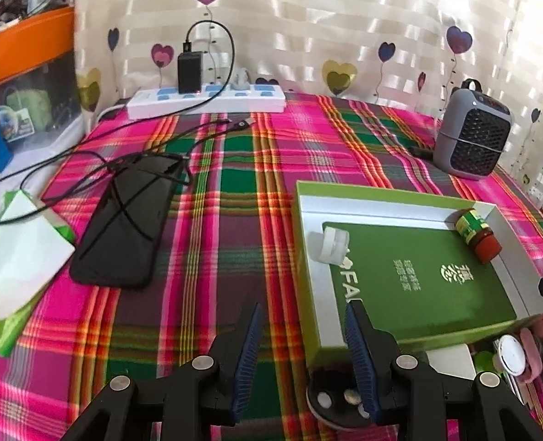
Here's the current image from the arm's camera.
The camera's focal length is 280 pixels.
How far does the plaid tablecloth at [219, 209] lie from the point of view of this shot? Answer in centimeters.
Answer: 25.6
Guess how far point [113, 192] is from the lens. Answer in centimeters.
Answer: 25.0
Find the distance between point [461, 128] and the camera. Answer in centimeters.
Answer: 29.8
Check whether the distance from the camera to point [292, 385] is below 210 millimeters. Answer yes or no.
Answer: Yes
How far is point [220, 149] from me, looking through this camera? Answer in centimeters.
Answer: 33.2
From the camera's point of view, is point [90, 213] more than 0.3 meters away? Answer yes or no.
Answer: No
